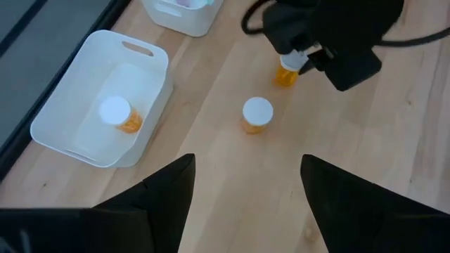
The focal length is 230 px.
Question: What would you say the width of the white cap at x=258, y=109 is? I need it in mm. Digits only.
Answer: 47

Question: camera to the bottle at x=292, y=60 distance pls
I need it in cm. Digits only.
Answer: 36.2

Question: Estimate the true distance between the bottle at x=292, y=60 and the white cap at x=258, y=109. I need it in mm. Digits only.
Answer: 97

